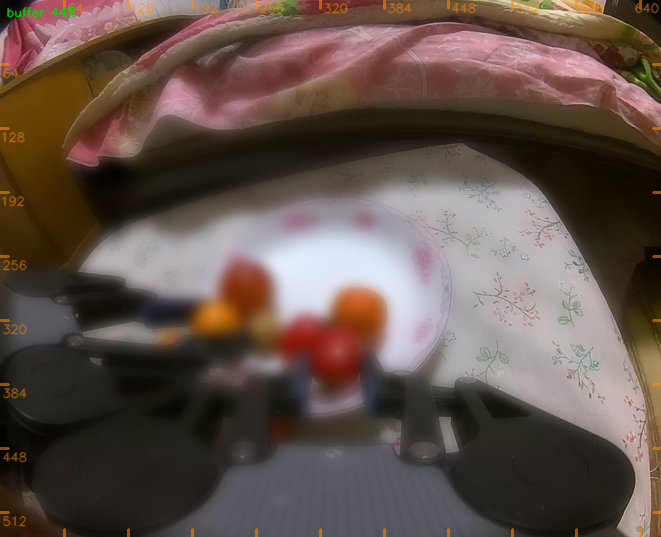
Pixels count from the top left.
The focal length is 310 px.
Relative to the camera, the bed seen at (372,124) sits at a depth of 11.4 inches.
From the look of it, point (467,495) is 1.6 inches from the camera.
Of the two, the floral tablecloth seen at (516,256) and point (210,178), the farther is point (210,178).
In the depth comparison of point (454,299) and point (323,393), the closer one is point (323,393).
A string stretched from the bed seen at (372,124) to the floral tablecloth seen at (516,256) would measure 7.6 inches.
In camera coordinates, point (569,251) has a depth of 8.7 inches.
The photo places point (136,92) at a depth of 10.5 inches.
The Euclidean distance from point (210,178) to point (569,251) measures 15.4 inches.
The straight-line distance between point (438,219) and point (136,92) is 15.3 inches.
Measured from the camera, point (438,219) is 10.6 inches away.
